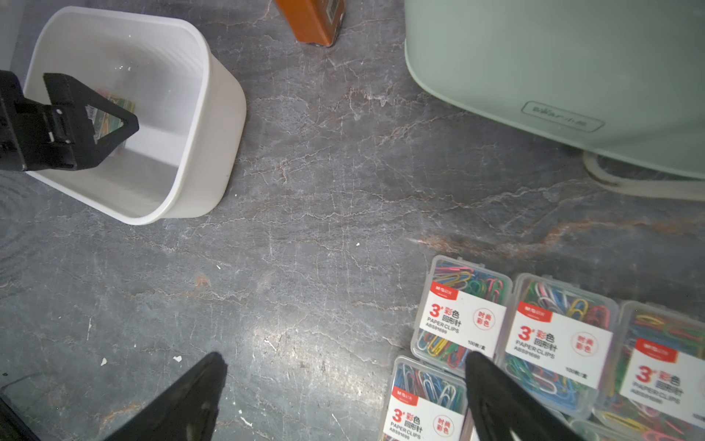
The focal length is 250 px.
1. How far in front of the tool tip does the white plastic storage box @ (143, 57) sit along the approach axis, ignoring sideways offset? [m] Round it.
0.26
2. Which side of the fingers is the white plastic storage box @ (143, 57) on, and how far over? [m] Round it. Count left as positive.
+0.23
3. In camera terms, does the TCP go up or down to point at the white plastic storage box @ (143, 57)?
up
